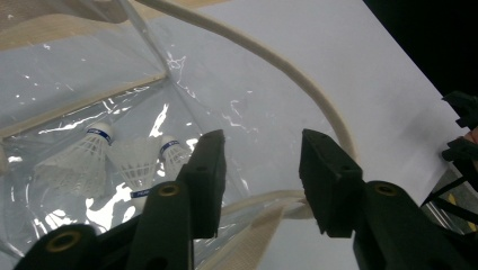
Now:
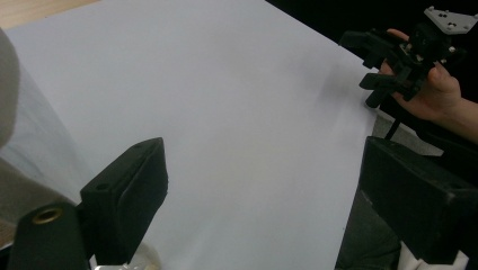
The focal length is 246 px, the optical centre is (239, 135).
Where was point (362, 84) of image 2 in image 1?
[450, 144]
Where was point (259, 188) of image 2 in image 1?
hidden
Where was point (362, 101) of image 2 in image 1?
[438, 151]
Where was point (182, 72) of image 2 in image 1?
hidden
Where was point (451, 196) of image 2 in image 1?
on the gripper
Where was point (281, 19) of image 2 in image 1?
[390, 48]
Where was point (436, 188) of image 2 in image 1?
on the gripper
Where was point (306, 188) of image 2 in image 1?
hidden
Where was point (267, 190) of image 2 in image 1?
hidden
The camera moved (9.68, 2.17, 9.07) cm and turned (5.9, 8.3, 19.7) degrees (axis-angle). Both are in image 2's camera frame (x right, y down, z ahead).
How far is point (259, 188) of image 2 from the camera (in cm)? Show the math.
In image 1: hidden, so can't triangulate
Depth ≈ 29.7 cm
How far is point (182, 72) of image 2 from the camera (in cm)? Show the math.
In image 1: hidden, so can't triangulate
Depth ≈ 36.3 cm
